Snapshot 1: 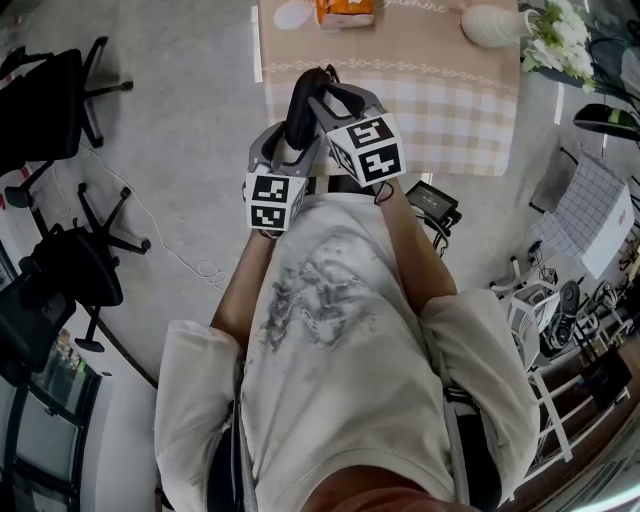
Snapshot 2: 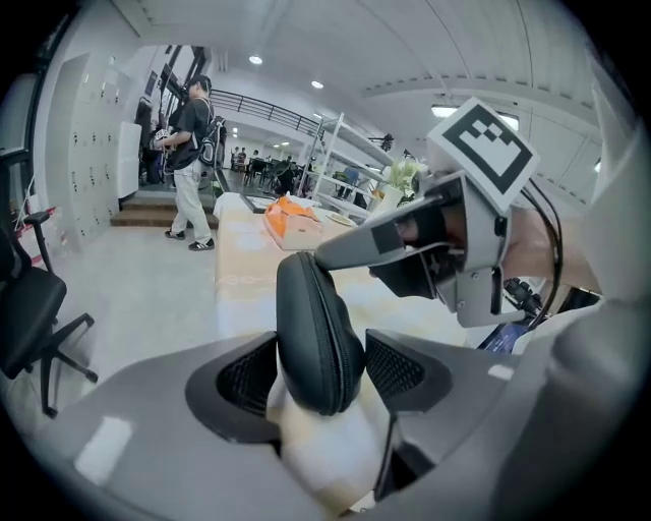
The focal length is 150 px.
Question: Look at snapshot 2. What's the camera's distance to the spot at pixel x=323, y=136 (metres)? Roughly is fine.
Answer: 2.21m

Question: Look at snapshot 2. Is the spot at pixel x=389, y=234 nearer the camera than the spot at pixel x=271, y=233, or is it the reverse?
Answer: the spot at pixel x=389, y=234

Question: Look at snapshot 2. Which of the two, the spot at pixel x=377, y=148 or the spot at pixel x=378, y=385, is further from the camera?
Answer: the spot at pixel x=377, y=148

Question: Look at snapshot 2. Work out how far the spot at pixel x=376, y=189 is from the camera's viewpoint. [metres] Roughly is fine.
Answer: 3.03m

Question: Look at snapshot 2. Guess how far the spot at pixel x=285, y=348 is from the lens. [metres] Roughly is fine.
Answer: 0.08m

